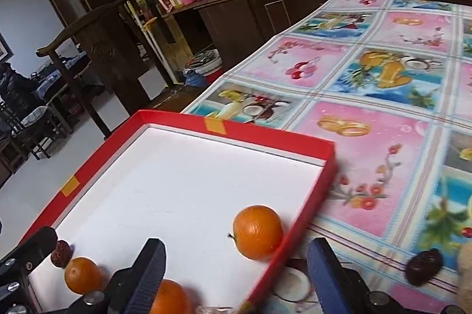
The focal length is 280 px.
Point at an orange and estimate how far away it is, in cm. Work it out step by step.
Position in the image: (257, 225)
Opposite edges: (255, 259), (260, 205)
Size in pixels = sqrt((260 - 255)^2 + (259 - 205)^2) = 54 px
Physical size ≈ 3.4 cm
Distance from the camera = focal length * physical size / size in pixels = 280 * 3.4 / 54 = 17.6 cm
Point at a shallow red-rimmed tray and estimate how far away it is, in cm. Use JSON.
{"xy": [174, 178], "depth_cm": 26.6}
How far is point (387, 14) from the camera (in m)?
0.379
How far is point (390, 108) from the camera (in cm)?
23.7
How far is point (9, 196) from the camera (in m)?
2.651
